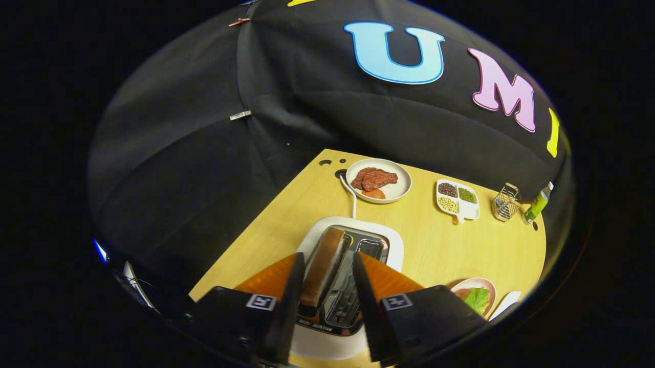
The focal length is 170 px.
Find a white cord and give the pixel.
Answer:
(354, 210)

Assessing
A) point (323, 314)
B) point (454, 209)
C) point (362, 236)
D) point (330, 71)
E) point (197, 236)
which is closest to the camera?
point (323, 314)

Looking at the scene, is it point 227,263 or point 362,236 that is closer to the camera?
point 362,236

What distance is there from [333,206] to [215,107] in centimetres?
63.8

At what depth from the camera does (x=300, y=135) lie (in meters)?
0.699

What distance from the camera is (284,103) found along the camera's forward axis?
0.595m

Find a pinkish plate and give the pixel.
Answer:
(486, 284)

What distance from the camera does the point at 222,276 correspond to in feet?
0.873

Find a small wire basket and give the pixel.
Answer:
(506,202)

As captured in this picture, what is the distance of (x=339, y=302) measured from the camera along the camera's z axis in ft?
0.403

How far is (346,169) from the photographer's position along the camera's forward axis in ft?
1.827

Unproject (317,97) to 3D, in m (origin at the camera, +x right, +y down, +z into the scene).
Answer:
(-0.057, -0.396, 0.534)

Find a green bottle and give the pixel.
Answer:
(537,204)

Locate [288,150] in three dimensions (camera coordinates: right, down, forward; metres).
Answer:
(-0.218, -0.225, 0.781)

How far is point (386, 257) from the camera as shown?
0.163 m

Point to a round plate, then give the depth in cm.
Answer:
[400,189], 45.8 cm

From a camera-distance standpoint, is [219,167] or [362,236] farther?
[219,167]

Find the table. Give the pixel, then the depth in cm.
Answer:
[450,245], 30.6 cm

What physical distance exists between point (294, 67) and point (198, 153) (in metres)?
0.526

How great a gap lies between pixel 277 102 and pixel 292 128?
0.497ft

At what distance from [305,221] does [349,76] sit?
53.3 centimetres

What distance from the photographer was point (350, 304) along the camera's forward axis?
12.0 centimetres

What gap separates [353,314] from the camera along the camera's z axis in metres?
0.112
